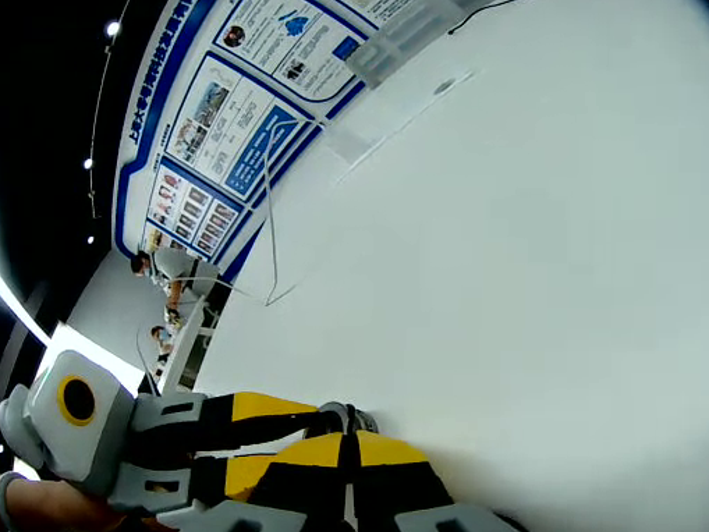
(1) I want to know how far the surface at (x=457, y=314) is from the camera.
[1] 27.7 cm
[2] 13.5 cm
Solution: 2
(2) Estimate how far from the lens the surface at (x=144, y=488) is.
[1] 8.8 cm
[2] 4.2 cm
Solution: 1
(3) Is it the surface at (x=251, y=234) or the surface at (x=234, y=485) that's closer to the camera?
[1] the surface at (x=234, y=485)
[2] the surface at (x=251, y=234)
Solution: 1
